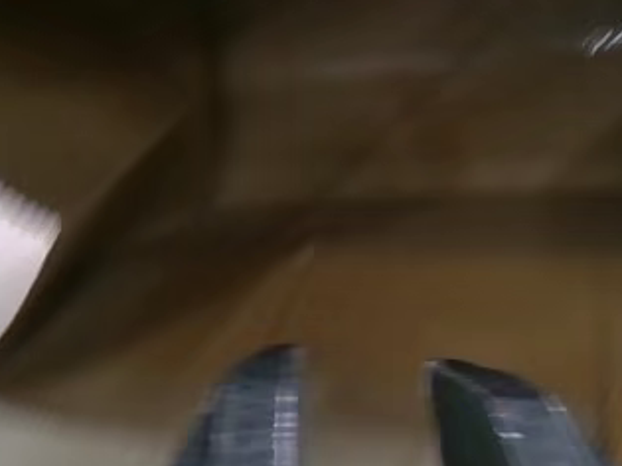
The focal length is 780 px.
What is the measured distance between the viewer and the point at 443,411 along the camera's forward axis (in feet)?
0.282

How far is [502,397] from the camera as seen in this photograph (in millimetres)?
75

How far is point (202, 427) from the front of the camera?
70 mm

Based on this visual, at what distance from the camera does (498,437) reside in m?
0.069

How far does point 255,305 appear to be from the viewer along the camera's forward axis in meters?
0.177
